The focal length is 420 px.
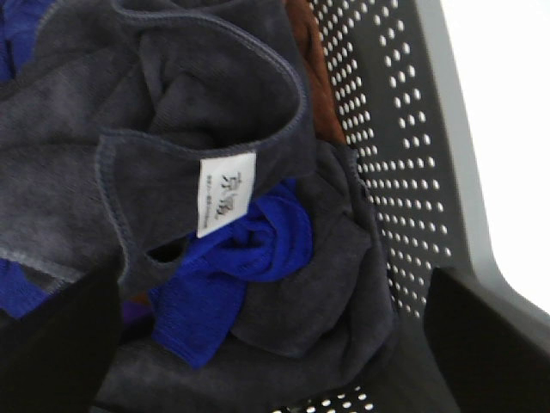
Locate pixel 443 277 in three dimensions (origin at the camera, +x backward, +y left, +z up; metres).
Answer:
(-0.112, -0.044, -0.023)

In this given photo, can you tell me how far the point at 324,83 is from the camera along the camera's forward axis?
0.970ft

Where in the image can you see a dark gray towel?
(171, 94)

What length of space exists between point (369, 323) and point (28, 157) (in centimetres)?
19.8

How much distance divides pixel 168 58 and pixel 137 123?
0.116ft

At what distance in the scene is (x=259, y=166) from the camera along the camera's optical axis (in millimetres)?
206

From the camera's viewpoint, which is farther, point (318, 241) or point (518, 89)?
point (518, 89)

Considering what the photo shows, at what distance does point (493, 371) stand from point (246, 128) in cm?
15.4

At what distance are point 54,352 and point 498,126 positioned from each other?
0.36 m

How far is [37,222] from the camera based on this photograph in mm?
186

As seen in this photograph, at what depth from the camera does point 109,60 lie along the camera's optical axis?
21.4 centimetres

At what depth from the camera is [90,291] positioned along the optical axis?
102 millimetres

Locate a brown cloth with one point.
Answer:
[305,52]

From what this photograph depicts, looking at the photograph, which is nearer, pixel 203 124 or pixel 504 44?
pixel 203 124

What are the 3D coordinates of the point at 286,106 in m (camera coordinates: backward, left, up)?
(-0.202, -0.006, 0.039)

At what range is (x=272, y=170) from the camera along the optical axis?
22.5cm

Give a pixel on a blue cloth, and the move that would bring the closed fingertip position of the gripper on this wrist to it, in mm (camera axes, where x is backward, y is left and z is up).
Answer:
[231, 267], offset (-134, 25, -16)

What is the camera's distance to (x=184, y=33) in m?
0.20

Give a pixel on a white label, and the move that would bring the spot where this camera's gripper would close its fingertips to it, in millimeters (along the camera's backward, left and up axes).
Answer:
(226, 191), offset (-59, 20, 30)

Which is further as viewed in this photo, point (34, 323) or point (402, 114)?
point (402, 114)

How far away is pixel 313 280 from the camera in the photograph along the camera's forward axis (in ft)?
0.82
